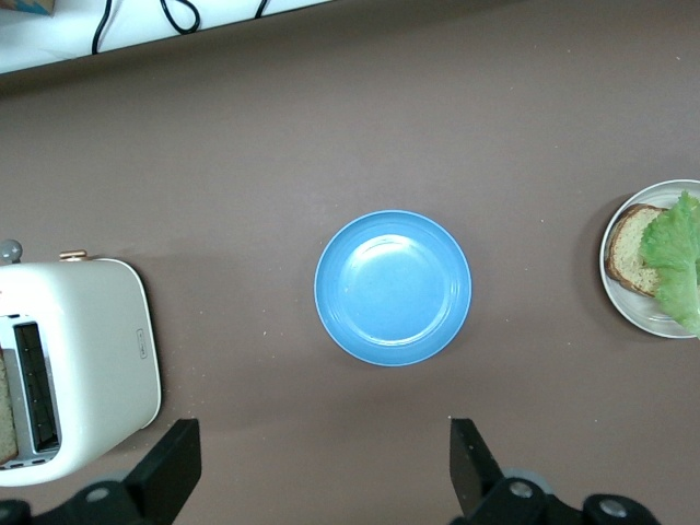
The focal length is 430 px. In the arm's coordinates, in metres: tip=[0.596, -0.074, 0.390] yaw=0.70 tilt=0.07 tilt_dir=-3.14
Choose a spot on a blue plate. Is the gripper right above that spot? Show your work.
Blue plate: at (393, 287)
Where the gripper would land: (362, 301)
Gap right in the picture ≈ 0.041 m
Gap up in the picture ≈ 0.018 m
Picture right, in the arm's axes = (cos(yaw), sin(yaw)) = (cos(0.70), sin(0.70)) = (0.765, 0.644)
Picture up, in the arm's axes = (-sin(yaw), cos(yaw)) = (-0.644, 0.765)
Move = gap right * picture right + gap up * picture up = 0.041 * (0.765, 0.644) + 0.018 * (-0.644, 0.765) = (0.020, 0.040) m
Goal = tip + move = (0.596, -0.074) + (0.020, 0.040) = (0.616, -0.034) m
Distance to move = sqrt(0.020^2 + 0.040^2) = 0.045 m
Lined up (within 0.02 m)? 0.045 >= 0.02, so no
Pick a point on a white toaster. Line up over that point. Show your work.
White toaster: at (93, 361)
Where the gripper would land: (362, 301)
Gap right in the picture ≈ -0.277 m
Gap up in the picture ≈ -0.041 m
Picture right, in the arm's axes = (cos(yaw), sin(yaw)) = (cos(0.70), sin(0.70)) = (0.765, 0.644)
Picture up, in the arm's axes = (-sin(yaw), cos(yaw)) = (-0.644, 0.765)
Move = gap right * picture right + gap up * picture up = -0.277 * (0.765, 0.644) + (-0.041) * (-0.644, 0.765) = (-0.186, -0.210) m
Goal = tip + move = (0.596, -0.074) + (-0.186, -0.210) = (0.410, -0.284) m
Distance to move = sqrt((-0.186)^2 + (-0.210)^2) = 0.281 m
Lined up already (within 0.02 m)? 0.281 >= 0.02, so no
